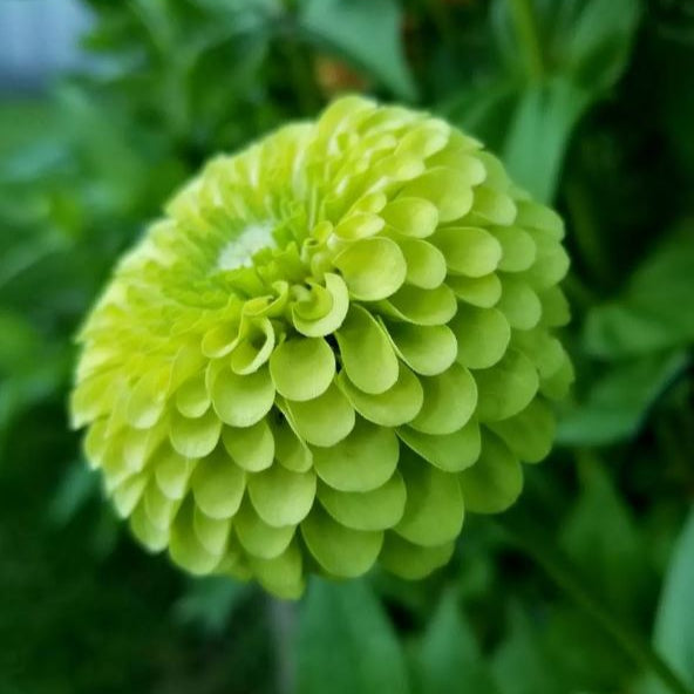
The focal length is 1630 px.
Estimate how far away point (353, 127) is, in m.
0.255
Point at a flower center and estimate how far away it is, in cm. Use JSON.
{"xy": [246, 246], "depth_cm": 25.1}
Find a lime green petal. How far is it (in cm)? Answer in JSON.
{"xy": [430, 504], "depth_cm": 23.0}
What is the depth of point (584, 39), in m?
0.328
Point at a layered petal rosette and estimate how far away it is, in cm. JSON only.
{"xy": [328, 351], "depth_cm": 22.8}
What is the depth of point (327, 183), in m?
0.248
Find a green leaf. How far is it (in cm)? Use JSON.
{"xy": [607, 544], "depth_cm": 33.8}
